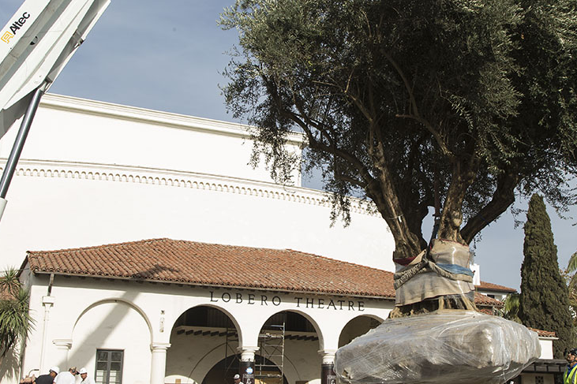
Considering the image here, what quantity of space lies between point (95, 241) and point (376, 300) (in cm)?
1123

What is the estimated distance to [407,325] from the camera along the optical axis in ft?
34.5

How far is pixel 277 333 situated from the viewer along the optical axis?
91.2ft

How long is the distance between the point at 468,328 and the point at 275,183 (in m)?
23.3

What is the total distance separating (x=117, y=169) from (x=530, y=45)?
20.2 metres

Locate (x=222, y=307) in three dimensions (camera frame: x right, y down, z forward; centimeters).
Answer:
(-214, 381, 2399)

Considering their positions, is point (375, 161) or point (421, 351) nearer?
point (421, 351)

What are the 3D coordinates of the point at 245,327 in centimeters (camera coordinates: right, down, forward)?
(-143, 450, 2420)

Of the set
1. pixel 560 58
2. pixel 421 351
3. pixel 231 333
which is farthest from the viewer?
pixel 231 333

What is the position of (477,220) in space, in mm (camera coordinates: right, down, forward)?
(3832, 575, 14697)

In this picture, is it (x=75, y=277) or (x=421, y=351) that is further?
(x=75, y=277)

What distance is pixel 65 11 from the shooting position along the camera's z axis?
12.2 m

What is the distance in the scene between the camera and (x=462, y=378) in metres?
9.61

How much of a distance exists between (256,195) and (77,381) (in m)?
16.3

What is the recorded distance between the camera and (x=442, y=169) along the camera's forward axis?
15.3m

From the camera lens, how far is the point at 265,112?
55.5 feet

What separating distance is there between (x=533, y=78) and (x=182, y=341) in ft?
58.4

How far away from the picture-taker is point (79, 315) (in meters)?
22.3

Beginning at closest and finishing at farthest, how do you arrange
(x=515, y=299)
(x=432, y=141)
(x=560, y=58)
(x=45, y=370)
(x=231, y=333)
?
1. (x=560, y=58)
2. (x=432, y=141)
3. (x=45, y=370)
4. (x=231, y=333)
5. (x=515, y=299)

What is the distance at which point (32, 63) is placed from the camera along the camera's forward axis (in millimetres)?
11698

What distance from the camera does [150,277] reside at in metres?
23.0

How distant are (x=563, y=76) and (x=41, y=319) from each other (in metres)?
16.1

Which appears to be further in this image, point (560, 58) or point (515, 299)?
point (515, 299)
